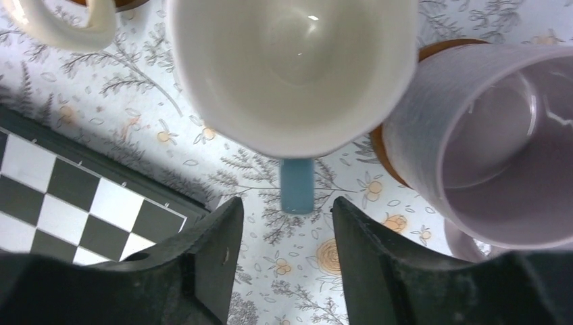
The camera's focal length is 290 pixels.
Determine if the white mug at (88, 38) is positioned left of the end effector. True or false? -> True.
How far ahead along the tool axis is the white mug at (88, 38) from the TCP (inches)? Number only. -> 3.0
